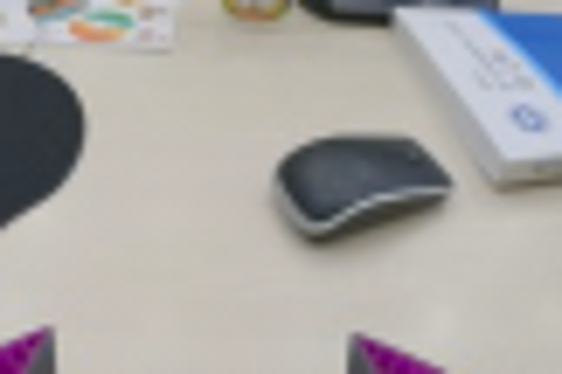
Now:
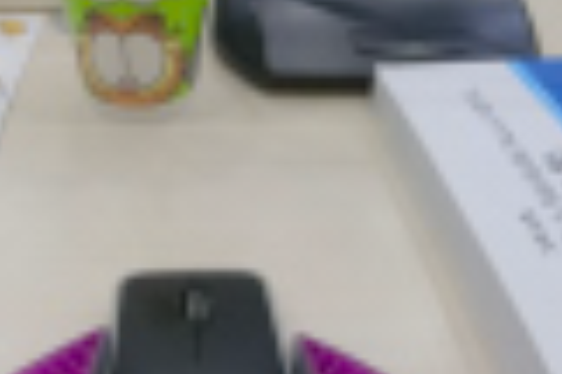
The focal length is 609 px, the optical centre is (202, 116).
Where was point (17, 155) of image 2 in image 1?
[188, 44]
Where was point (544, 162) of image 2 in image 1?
[490, 55]
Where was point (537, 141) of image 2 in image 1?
[487, 46]
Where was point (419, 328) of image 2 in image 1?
[420, 125]
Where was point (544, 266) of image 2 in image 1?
[485, 95]
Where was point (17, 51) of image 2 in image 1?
out of view
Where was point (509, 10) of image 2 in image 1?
out of view
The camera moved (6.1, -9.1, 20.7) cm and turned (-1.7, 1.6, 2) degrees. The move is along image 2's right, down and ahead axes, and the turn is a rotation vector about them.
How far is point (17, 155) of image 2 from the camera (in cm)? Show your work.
Match in image 1: (188, 44)
Lens distortion: too large to triangulate
Depth by eye ≈ 28.0 cm
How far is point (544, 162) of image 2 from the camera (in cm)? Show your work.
Match in image 1: (490, 55)
Lens distortion: too large to triangulate
Depth by eye ≈ 24.4 cm
